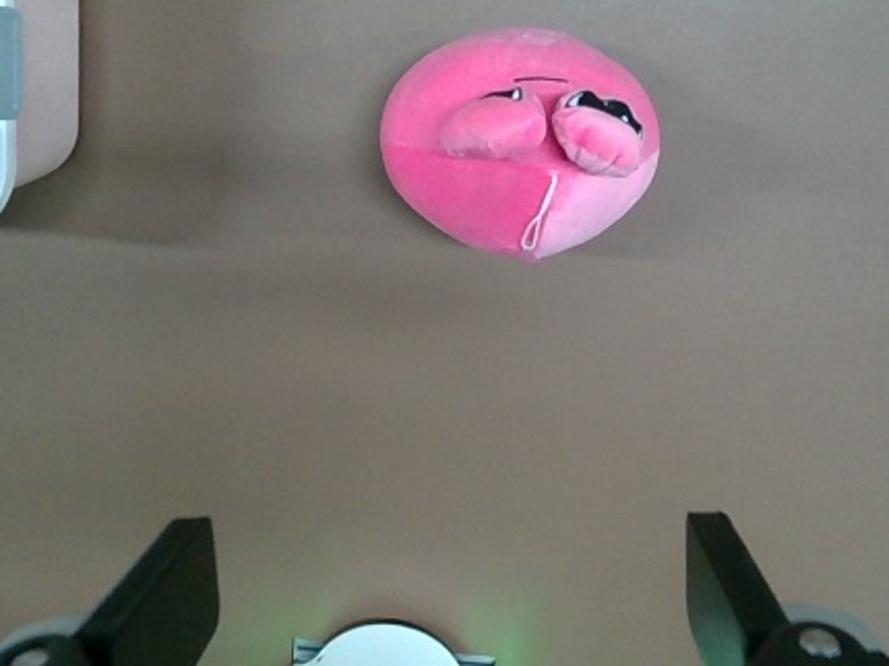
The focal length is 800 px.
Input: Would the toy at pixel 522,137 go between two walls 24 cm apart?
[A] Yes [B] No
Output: [A]
